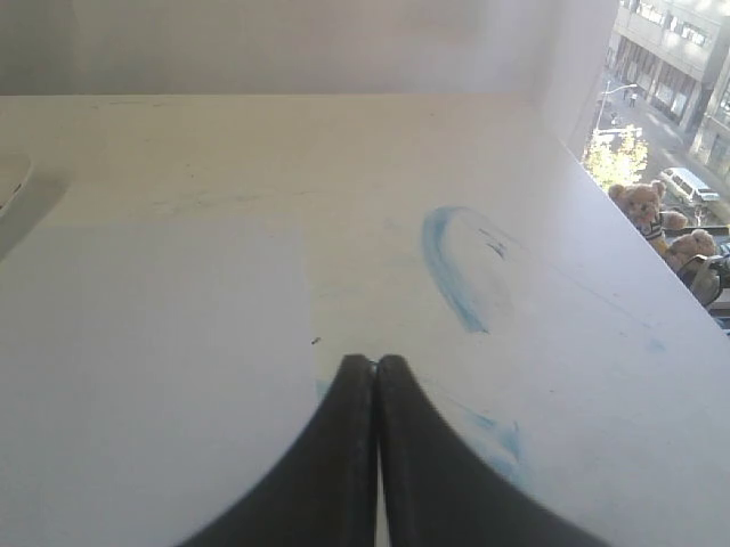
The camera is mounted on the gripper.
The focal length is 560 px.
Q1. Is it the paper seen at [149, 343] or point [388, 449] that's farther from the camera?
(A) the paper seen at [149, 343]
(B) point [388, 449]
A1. A

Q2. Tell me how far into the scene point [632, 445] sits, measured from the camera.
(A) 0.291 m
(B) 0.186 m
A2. A

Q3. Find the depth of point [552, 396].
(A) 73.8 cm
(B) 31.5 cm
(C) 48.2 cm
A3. B

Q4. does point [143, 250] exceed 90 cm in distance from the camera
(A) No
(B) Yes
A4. A

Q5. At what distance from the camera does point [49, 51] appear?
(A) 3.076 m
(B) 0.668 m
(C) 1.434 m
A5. B

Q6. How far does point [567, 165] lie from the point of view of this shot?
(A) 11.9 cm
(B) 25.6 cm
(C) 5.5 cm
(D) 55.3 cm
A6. D

